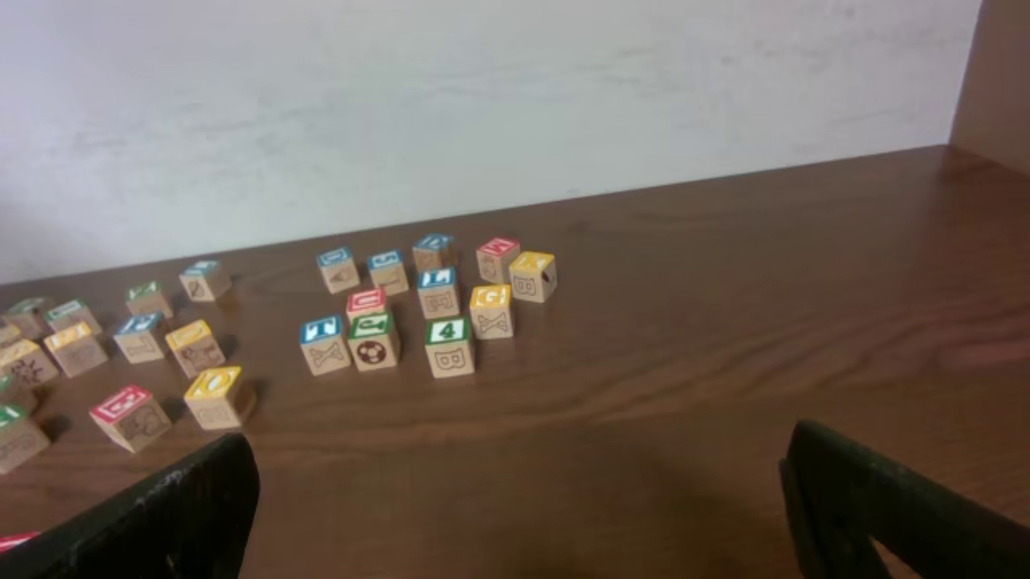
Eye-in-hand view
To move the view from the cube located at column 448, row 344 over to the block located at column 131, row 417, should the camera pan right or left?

left

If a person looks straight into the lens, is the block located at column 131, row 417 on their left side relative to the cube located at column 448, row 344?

no

